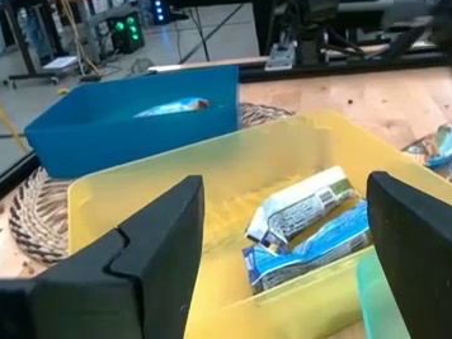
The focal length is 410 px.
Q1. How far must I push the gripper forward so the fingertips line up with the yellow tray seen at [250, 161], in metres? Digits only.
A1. 0.278

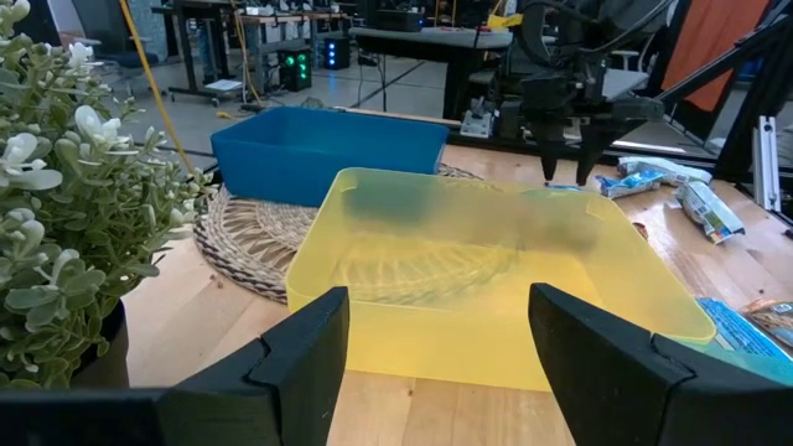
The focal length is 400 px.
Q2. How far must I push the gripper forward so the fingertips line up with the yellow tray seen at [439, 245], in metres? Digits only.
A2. 0.284

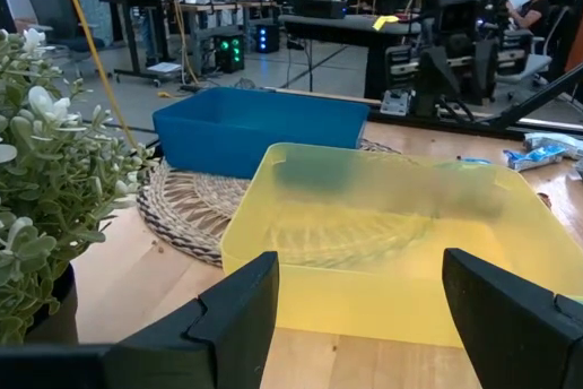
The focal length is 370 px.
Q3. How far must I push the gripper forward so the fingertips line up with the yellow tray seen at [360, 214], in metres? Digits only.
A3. 0.283

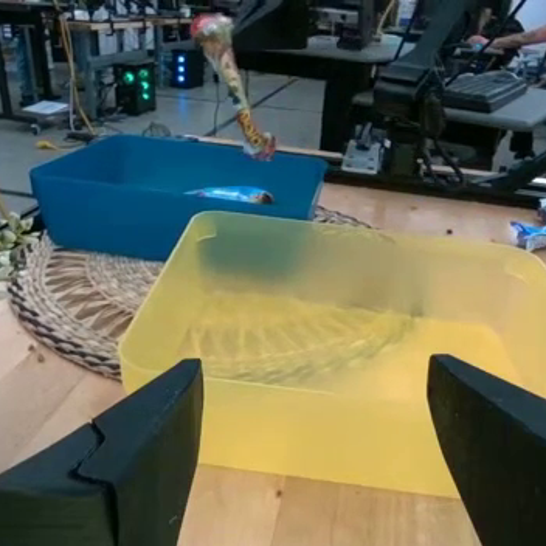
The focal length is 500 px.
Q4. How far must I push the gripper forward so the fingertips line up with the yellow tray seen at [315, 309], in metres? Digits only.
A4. 0.283

